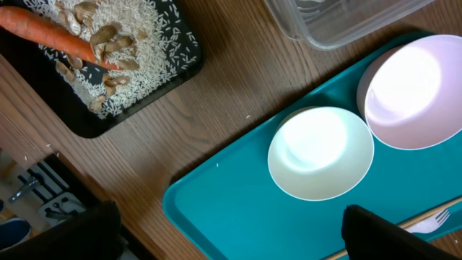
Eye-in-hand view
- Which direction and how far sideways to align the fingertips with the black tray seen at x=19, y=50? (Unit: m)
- Left: 0.249 m
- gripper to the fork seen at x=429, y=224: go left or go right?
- Right
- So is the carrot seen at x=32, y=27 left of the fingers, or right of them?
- Left
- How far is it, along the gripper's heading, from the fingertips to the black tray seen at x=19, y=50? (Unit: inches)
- 8.5 in
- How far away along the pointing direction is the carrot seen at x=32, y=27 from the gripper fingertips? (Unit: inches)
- 7.8 in
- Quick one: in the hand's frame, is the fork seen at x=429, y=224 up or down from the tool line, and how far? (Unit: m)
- Down: 0.209 m
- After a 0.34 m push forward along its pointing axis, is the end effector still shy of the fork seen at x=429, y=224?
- Nope
